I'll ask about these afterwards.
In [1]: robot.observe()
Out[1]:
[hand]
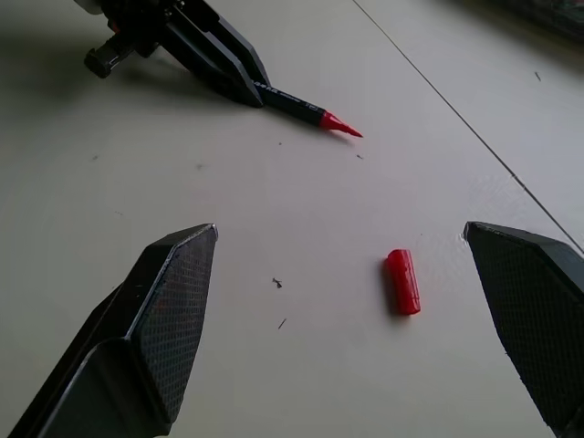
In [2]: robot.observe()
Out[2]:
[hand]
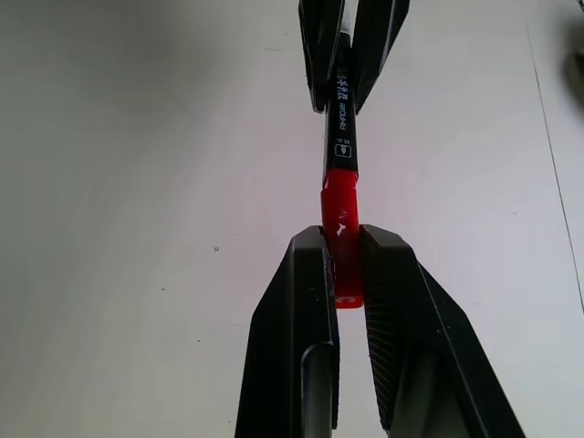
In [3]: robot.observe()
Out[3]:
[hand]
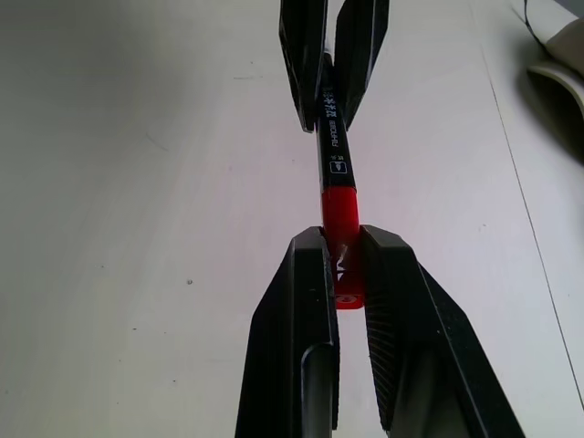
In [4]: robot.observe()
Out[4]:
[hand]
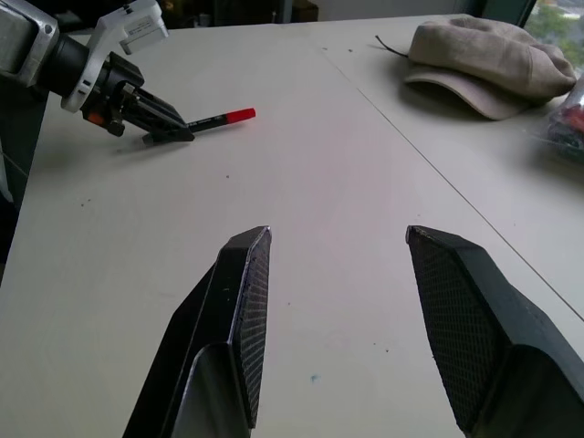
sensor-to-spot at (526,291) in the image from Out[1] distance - 74 mm
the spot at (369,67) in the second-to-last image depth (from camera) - 128 mm
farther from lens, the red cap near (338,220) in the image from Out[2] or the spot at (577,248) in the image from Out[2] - the spot at (577,248) in the image from Out[2]
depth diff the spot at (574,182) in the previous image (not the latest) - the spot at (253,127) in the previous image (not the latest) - 109 mm
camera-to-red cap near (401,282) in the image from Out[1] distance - 176 mm
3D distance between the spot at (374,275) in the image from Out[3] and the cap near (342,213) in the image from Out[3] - 25 mm
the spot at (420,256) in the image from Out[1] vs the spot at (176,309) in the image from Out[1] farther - the spot at (420,256) in the image from Out[1]
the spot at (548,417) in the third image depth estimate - 178 mm
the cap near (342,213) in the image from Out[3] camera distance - 100 mm
